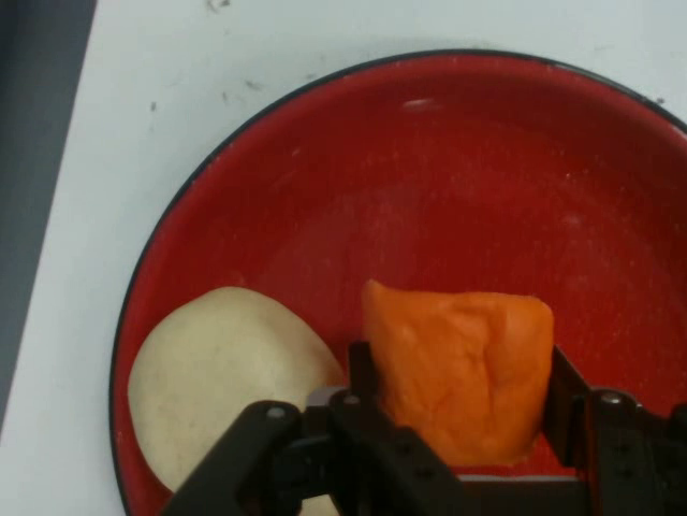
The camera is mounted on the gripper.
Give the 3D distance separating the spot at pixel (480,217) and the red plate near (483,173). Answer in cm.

1.8 centimeters

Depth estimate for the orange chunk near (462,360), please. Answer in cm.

15.5 centimeters

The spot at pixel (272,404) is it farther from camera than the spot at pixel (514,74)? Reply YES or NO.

NO

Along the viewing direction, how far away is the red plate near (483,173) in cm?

25.8 centimeters

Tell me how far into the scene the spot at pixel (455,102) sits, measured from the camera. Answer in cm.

24.9 centimeters

